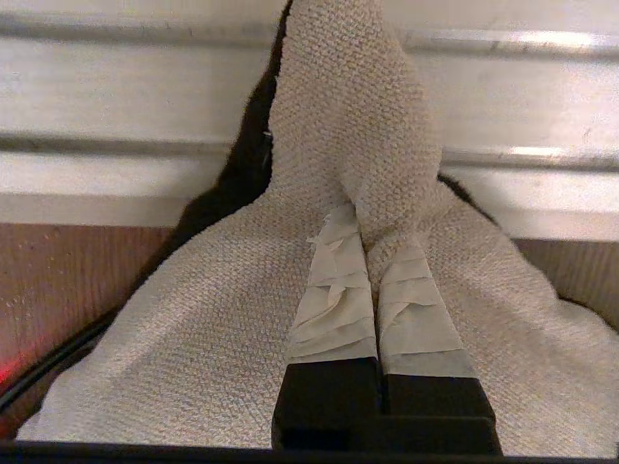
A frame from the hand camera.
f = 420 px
[INFO] the silver rails seen at column 71, row 84 depth estimate: 21.4 cm
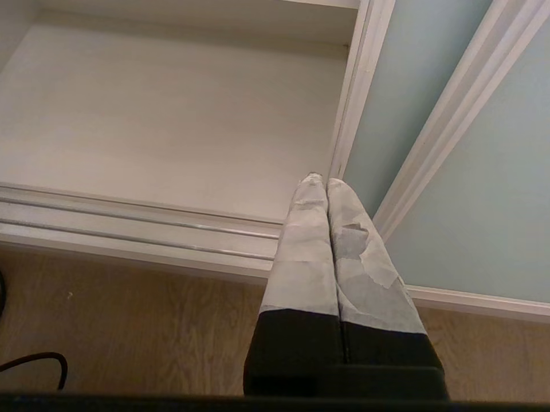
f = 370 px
[INFO] the surface at column 223, row 52 depth estimate: 89.8 cm
